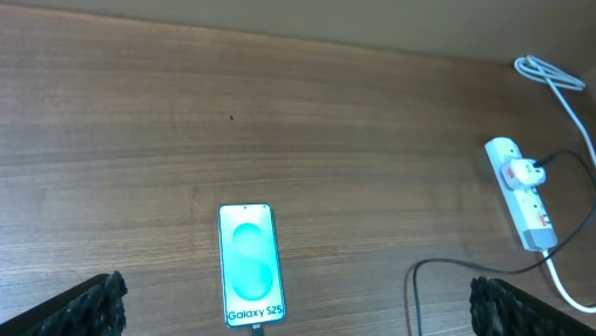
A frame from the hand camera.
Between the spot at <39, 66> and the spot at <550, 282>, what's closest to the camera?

the spot at <39, 66>

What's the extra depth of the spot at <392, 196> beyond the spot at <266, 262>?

roughly 11.2 cm

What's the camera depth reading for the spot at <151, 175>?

roughly 48.4 cm

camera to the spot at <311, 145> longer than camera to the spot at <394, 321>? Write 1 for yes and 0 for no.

1

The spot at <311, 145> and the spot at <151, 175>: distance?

roughly 23.1 cm

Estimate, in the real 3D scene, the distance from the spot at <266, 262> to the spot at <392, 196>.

roughly 22.7 cm

